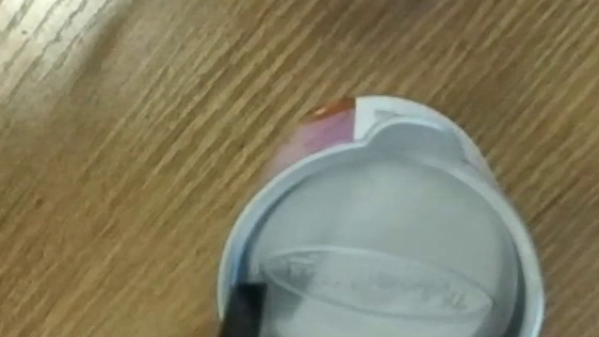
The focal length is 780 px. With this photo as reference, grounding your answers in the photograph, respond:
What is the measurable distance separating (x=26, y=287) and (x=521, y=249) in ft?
0.49

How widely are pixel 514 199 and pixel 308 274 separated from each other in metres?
0.08

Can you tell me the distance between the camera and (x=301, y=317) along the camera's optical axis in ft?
0.54

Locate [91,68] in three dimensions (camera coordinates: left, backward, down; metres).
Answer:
(0.055, -0.214, -0.026)

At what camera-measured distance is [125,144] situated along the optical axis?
0.22 metres

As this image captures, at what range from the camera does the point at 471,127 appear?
206 millimetres

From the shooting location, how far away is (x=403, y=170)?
153mm

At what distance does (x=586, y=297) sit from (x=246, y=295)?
115 mm

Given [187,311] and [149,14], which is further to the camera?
[187,311]

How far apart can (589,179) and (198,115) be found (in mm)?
107

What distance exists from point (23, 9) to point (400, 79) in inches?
3.91

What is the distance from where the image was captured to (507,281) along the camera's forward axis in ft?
0.52

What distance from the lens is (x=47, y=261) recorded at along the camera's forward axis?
230mm

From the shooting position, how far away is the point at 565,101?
7.95 inches

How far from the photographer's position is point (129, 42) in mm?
211

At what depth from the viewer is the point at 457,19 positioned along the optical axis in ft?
0.66

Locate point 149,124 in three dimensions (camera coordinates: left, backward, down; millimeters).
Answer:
(40, -216, -12)

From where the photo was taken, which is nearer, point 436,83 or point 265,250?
point 265,250

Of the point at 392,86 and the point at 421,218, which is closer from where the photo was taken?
the point at 421,218

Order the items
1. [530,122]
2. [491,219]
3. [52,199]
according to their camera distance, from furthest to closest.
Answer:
[52,199] > [530,122] > [491,219]

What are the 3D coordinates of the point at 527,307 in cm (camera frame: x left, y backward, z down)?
(-4.6, -15.5, 2.8)

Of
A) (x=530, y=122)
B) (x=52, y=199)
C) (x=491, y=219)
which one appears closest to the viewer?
(x=491, y=219)

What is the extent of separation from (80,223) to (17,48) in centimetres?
5.0
